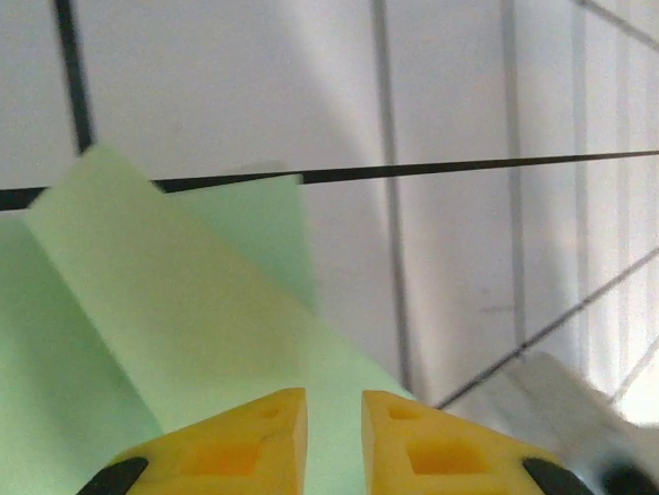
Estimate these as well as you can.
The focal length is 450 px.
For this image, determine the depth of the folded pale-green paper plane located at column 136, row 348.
around 10.0 cm

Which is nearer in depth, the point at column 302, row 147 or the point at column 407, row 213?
the point at column 302, row 147

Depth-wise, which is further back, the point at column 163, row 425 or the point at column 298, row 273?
the point at column 298, row 273

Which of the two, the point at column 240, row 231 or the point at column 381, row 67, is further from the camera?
the point at column 381, row 67

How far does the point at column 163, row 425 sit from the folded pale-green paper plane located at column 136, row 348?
around 2.0 cm

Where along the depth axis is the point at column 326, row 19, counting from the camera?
around 13.7 cm

